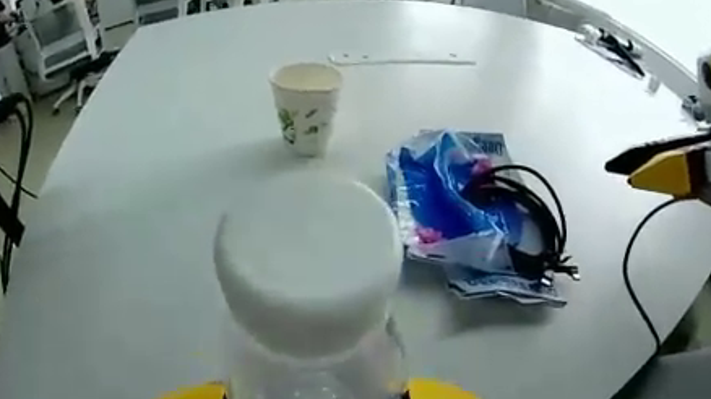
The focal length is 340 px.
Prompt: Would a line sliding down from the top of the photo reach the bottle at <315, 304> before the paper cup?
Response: no

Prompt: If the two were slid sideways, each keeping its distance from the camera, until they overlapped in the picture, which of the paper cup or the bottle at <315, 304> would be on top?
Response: the bottle

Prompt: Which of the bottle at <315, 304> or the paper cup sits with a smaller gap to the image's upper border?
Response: the paper cup

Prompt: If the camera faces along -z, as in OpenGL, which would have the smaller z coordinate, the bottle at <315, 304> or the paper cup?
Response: the paper cup

